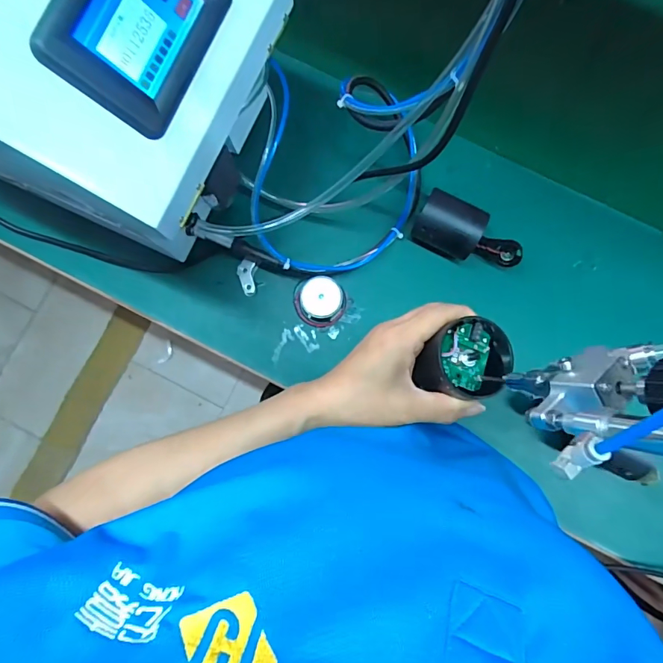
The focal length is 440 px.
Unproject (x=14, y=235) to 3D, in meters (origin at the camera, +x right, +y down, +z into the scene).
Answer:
(-0.353, -0.107, 0.489)

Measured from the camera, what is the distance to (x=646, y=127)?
533mm

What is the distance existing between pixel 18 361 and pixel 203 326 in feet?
3.372

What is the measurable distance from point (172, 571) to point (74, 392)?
4.018ft

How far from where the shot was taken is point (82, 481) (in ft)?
0.915

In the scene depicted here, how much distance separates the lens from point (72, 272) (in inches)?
19.64

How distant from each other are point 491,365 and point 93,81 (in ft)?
1.017

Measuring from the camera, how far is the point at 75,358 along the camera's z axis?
1.245m

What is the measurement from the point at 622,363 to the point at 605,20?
21.99 inches

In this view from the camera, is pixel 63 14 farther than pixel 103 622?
Yes

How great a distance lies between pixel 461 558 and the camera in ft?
0.552

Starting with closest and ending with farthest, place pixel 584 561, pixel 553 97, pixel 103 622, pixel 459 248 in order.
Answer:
pixel 103 622, pixel 584 561, pixel 459 248, pixel 553 97

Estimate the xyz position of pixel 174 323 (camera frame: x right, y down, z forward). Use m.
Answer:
(-0.180, -0.009, 0.502)

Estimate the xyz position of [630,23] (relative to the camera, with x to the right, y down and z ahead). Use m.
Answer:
(0.355, -0.365, 0.521)

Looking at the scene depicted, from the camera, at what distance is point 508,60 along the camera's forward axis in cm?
59.3

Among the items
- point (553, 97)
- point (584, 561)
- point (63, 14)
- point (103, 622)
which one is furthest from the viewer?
point (553, 97)

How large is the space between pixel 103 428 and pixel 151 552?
3.904 feet

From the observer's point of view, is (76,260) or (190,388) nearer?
(76,260)

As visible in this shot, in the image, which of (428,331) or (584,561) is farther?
(428,331)

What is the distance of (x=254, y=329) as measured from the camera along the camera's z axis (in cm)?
48.6

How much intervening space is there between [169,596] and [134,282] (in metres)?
0.418

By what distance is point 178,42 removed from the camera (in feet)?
0.920

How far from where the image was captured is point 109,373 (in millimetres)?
1205
